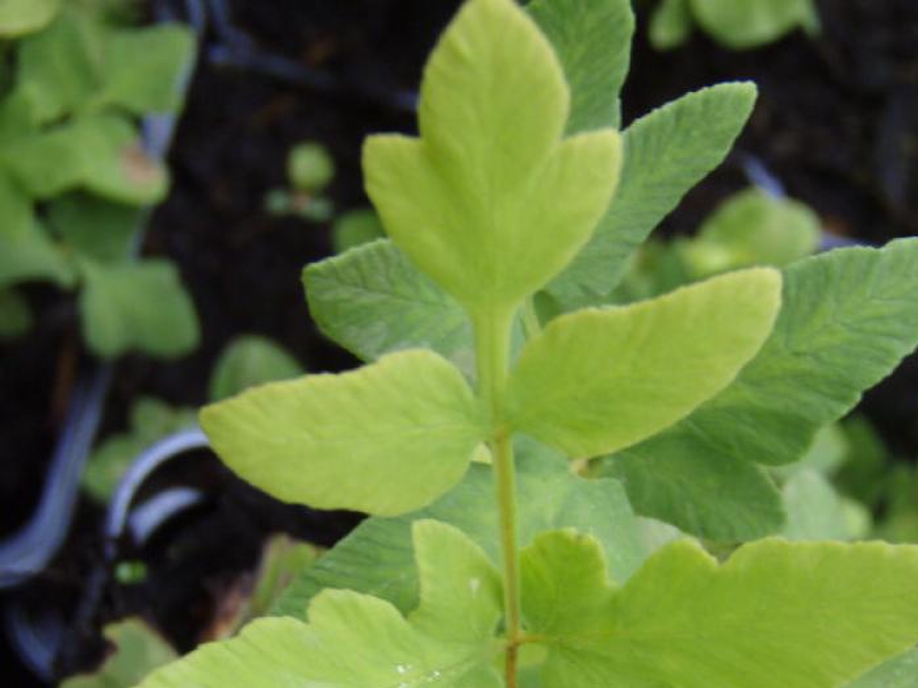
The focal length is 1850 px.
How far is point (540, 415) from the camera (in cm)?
19.6
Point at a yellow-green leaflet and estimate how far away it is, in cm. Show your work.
Location: (353, 435)
Edge pixels: (212, 445), (480, 424)
Span in pixels = sqrt((480 - 212)^2 + (445 - 424)^2) = 269 px
Actual span: about 2.7 cm
Depth = focal length * actual span / span in pixels = 1850 * 2.7 / 269 = 18.6 cm
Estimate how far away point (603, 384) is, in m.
0.192
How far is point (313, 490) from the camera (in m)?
0.186
